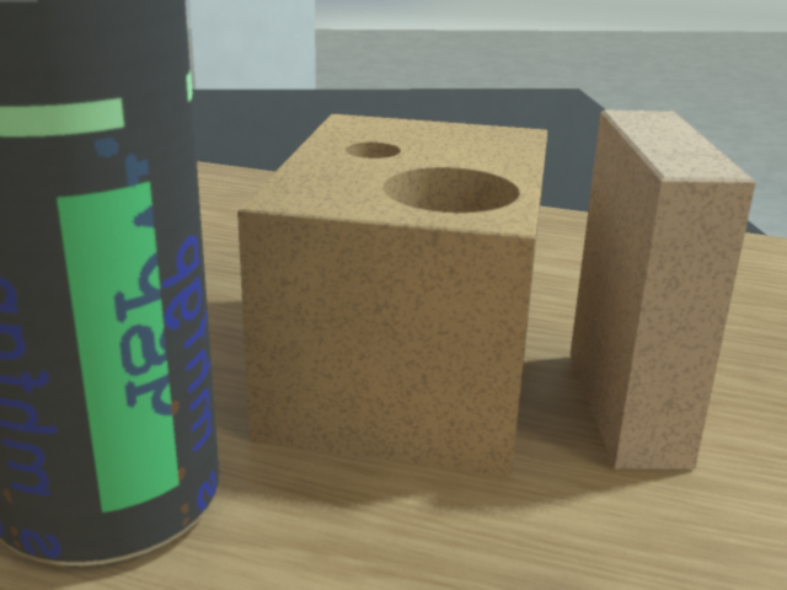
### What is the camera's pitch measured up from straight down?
64 degrees

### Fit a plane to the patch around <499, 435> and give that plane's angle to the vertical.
0 degrees

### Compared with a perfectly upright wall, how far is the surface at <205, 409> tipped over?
0 degrees

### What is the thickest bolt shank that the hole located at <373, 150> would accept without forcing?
0.016 m

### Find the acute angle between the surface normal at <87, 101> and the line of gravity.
90 degrees

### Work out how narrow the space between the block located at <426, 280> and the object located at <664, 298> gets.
0.014 m

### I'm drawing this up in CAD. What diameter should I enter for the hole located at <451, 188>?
0.035 m

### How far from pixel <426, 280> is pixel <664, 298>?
0.057 m

